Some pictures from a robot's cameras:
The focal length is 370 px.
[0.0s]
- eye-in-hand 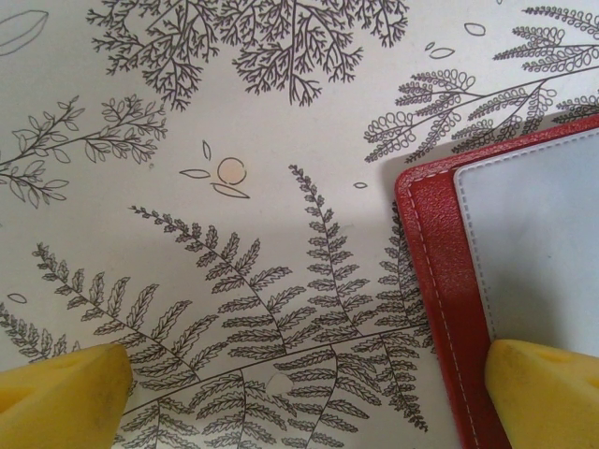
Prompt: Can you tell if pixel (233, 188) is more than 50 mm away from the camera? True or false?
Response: true

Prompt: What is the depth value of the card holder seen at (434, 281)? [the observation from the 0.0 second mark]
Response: 93 mm

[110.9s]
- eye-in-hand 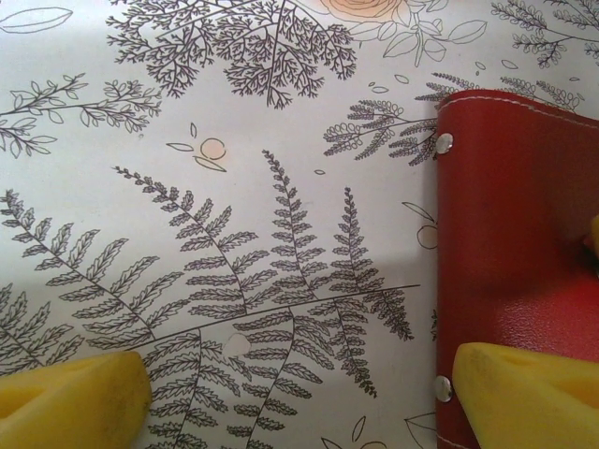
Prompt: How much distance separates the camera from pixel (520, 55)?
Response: 144 mm

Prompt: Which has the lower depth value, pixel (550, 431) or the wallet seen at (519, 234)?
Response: pixel (550, 431)

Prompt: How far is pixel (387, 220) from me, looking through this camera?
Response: 116 mm

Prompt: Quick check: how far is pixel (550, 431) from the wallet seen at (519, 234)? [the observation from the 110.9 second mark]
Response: 57 mm

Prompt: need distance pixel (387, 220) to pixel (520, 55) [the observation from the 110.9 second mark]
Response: 94 mm

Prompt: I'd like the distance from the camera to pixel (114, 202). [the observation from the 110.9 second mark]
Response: 102 mm

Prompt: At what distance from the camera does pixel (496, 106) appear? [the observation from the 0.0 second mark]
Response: 93 mm

